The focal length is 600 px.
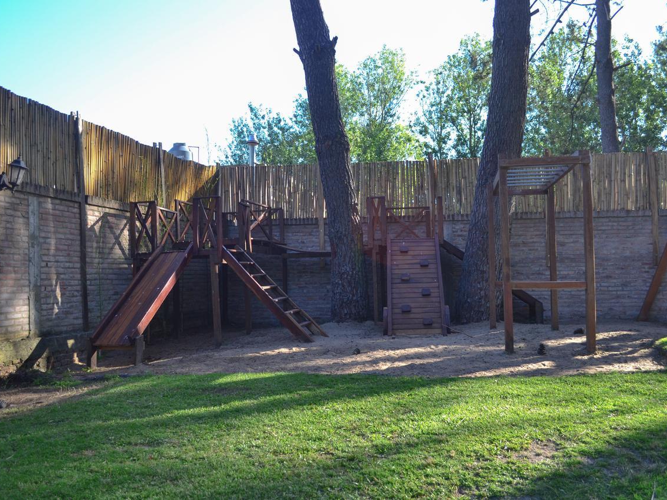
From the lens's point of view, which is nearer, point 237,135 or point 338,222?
point 338,222

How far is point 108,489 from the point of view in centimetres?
333

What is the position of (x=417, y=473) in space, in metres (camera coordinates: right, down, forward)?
(0.49, 1.30, 3.47)

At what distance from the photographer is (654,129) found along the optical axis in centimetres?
2421

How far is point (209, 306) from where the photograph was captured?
13029 mm

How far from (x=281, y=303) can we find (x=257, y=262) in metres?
3.43

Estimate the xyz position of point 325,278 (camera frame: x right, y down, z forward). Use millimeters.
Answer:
(-166, 618, 12835)

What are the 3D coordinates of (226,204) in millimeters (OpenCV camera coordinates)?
(-2421, -1037, 13481)

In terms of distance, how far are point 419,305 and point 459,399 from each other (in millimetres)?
4941

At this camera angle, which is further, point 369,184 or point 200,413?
point 369,184

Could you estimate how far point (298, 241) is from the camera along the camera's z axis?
13033 mm

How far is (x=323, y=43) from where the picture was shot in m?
11.2

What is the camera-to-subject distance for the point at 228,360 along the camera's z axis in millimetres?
7671

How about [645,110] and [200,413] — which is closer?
[200,413]

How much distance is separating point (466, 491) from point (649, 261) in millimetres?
10461

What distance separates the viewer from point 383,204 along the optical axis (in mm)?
11016

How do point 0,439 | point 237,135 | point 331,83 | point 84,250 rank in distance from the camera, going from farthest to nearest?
point 237,135 → point 331,83 → point 84,250 → point 0,439

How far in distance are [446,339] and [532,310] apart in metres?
3.23

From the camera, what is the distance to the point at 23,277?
318 inches

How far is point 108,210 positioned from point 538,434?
8.19 meters

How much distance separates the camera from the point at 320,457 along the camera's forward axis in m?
3.79

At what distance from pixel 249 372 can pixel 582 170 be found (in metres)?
4.58

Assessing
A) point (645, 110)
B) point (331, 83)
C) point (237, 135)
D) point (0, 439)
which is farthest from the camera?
point (237, 135)
